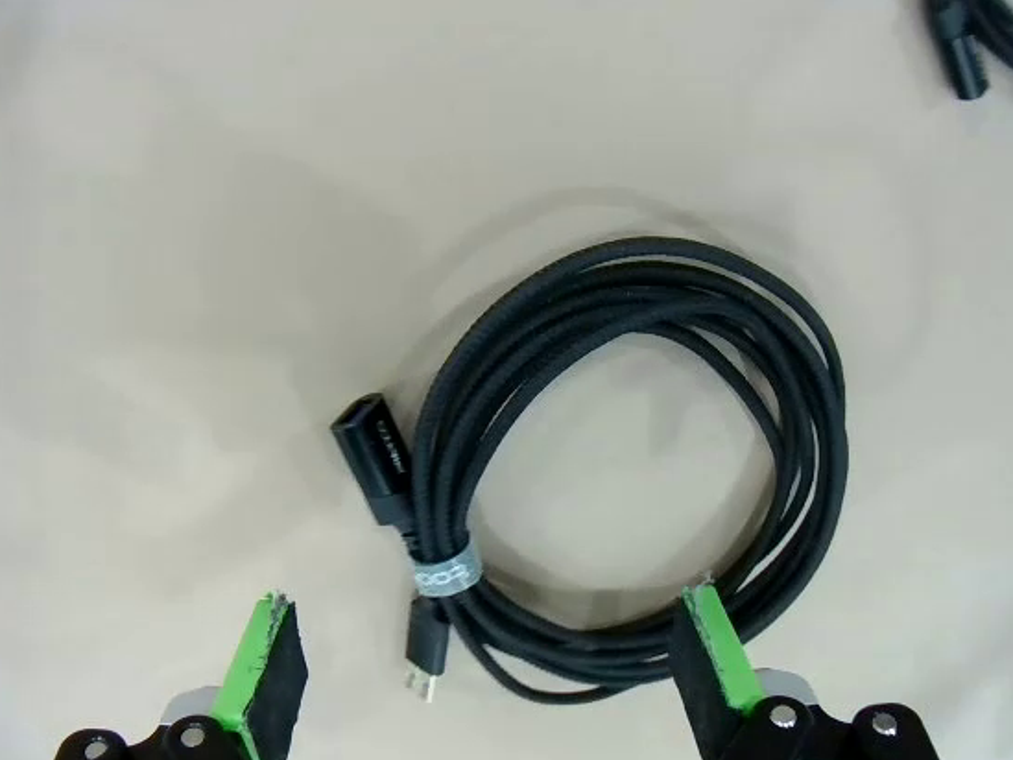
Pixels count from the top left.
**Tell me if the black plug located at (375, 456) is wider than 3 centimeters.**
No

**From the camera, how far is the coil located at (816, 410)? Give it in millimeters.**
175 millimeters

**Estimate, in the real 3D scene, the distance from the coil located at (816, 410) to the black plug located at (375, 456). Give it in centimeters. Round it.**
12 centimeters

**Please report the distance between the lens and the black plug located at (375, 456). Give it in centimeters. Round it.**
16 centimeters

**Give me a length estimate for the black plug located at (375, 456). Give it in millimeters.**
38 millimeters

